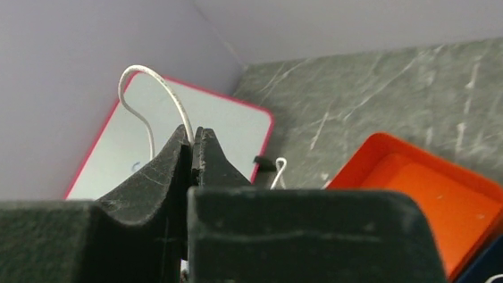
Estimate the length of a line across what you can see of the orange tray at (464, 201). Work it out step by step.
Physical size ≈ 18.8 cm
Edges: (361, 146), (487, 242)
Size in the image = √((487 − 361)² + (242 − 146)²) = 158 px
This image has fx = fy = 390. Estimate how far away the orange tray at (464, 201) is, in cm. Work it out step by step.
Distance from the camera = focal length × physical size / size in the image = 390 × 18.8 / 158 = 46.4 cm
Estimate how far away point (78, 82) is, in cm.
72.5
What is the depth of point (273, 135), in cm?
76.0
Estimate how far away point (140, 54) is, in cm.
81.5
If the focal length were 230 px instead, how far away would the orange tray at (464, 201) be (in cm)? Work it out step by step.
Distance from the camera = focal length × physical size / size in the image = 230 × 18.8 / 158 = 27.4 cm
